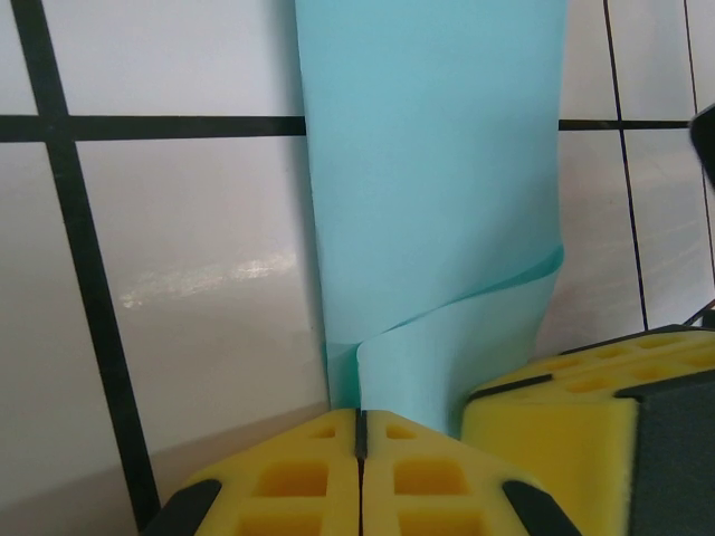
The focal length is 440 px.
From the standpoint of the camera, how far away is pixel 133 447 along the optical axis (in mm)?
71

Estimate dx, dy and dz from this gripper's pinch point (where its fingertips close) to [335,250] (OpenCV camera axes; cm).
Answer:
(-0.6, -3.8, 0.0)

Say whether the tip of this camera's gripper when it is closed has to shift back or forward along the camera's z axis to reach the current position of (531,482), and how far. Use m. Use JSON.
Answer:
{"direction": "back", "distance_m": 0.030}

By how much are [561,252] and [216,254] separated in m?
0.118

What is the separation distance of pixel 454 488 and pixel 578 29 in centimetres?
17.1

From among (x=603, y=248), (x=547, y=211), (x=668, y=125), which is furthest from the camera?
(x=668, y=125)

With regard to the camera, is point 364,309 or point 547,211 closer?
point 364,309

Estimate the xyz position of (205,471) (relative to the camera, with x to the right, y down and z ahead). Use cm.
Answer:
(-2.3, 3.1, 6.7)

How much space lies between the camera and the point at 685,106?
0.232 metres

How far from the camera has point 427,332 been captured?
0.353 ft

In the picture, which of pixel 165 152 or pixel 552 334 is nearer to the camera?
pixel 165 152

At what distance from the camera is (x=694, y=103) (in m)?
0.241

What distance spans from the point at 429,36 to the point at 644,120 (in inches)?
5.57

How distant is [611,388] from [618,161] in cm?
12.6

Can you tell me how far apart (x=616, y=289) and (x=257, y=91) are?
15.8 centimetres

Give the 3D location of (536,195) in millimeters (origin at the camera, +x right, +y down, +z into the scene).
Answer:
(58, -24, 140)

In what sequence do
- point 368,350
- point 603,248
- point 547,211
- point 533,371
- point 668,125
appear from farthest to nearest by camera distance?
1. point 668,125
2. point 603,248
3. point 547,211
4. point 533,371
5. point 368,350

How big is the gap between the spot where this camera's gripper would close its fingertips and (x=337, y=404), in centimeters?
0.8

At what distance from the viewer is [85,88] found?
0.069 m

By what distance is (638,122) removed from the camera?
19.4 cm

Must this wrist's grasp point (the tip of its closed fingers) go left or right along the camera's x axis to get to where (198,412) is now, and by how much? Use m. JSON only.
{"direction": "left", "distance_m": 0.029}

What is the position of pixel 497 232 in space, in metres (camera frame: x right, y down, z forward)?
(0.041, -0.011, 0.127)

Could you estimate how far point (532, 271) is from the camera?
0.137 metres

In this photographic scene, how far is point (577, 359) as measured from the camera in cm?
12.0

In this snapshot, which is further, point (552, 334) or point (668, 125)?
point (668, 125)

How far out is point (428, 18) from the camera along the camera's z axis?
11.3 cm

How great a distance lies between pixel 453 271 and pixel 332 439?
56 millimetres
